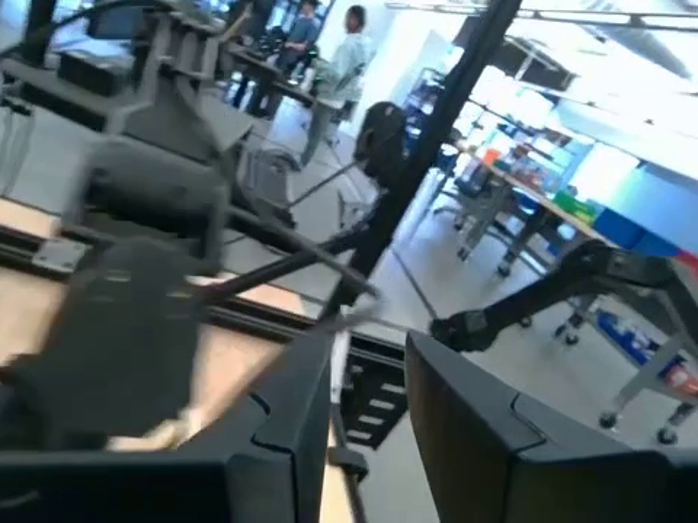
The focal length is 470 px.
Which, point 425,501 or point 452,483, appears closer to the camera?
point 452,483

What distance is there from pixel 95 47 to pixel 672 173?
5195 millimetres

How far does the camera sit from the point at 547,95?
16.885 feet

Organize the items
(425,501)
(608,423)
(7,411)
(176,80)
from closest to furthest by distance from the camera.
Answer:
(7,411), (176,80), (425,501), (608,423)

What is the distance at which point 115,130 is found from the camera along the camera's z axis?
0.820 ft

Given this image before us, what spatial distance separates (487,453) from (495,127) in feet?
18.20

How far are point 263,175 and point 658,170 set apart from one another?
486.1 cm

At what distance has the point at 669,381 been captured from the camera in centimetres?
314.9

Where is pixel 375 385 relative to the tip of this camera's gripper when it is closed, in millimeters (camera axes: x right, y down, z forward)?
(44, 203, 739)

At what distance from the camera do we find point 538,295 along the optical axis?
0.78 m

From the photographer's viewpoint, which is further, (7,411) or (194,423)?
(194,423)

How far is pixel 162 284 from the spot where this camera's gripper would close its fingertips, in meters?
0.10

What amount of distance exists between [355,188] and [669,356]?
2570 mm

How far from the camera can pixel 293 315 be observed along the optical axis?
0.82 m

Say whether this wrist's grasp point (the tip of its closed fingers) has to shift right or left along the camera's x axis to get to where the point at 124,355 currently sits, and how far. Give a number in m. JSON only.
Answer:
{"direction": "left", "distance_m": 0.089}

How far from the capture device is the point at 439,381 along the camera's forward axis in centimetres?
8.1

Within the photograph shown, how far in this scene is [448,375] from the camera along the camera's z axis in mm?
82

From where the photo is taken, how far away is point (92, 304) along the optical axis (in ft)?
0.55

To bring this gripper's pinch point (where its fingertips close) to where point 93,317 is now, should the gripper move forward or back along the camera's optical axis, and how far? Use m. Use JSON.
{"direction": "forward", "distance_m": 0.058}

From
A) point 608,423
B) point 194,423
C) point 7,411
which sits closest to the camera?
point 7,411

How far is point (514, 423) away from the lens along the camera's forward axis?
6.5 cm

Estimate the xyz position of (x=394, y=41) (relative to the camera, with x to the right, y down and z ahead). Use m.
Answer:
(0.464, -2.263, 4.879)

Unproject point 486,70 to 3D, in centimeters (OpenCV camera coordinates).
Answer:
(17.9, -25.1, 63.0)

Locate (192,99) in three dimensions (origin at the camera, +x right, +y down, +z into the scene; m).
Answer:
(-0.105, -0.109, 0.310)

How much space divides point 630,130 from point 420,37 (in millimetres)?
2340

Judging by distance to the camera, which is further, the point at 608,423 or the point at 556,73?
the point at 556,73

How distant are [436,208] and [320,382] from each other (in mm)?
5602
